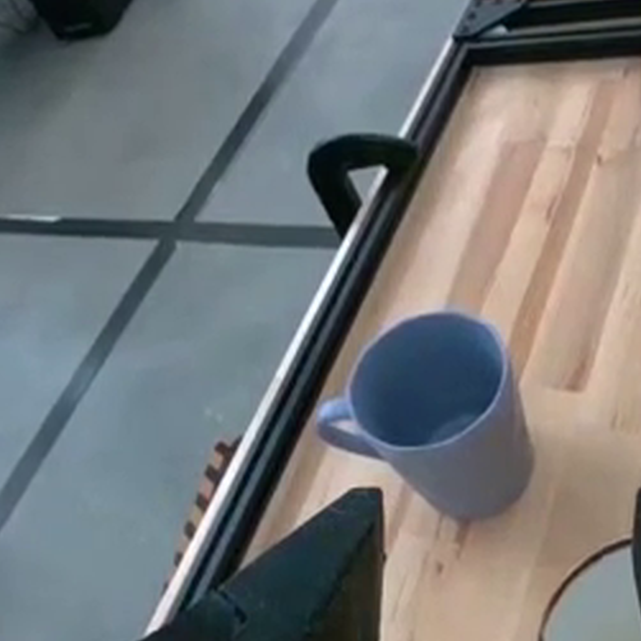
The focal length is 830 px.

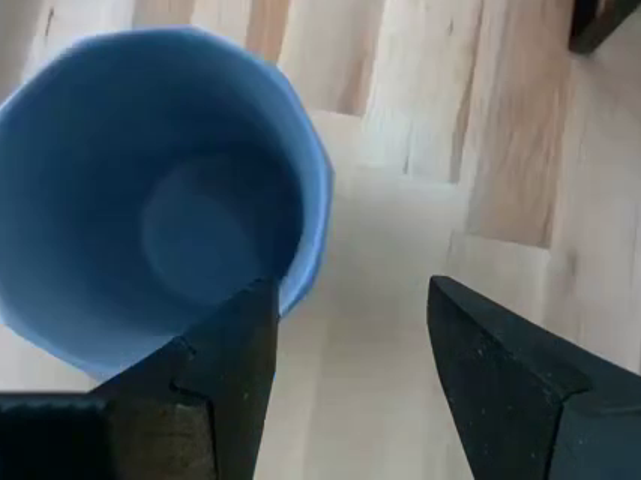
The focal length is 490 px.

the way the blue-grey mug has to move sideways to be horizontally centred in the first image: left.
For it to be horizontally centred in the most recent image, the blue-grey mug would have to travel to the right.
